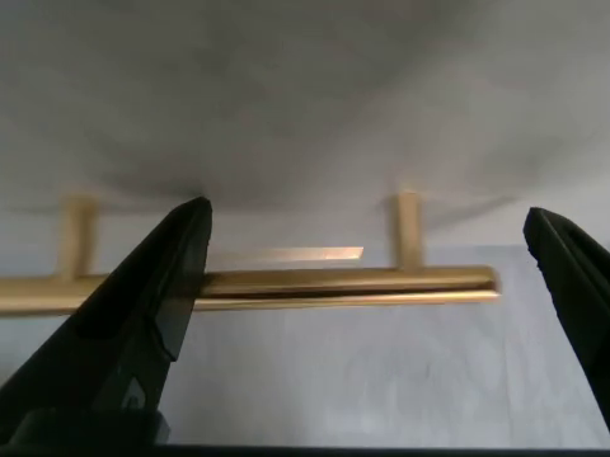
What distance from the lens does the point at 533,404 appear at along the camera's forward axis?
0.599 metres

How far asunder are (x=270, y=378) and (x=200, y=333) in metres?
0.116

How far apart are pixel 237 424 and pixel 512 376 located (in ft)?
1.345

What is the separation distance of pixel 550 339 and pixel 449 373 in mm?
164

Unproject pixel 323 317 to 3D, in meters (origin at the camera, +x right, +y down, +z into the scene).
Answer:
(0.027, 0.126, 0.586)

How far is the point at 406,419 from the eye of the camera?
0.595m

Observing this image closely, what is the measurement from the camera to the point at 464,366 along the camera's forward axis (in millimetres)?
599

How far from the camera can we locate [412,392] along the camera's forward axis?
596mm

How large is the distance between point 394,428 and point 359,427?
2.07 inches

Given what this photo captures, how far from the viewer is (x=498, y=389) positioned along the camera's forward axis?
59.9 cm

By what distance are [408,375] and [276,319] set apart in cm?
21.0

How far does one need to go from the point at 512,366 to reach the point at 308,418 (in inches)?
12.38

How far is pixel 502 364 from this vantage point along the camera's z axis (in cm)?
60.1

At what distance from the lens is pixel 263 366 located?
0.586 meters

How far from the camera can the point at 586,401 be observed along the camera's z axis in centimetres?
59.8

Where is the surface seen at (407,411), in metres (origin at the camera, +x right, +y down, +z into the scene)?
(0.150, 0.268, 0.595)

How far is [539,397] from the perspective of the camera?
1.966 ft

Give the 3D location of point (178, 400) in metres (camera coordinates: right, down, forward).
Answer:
(-0.170, 0.234, 0.581)
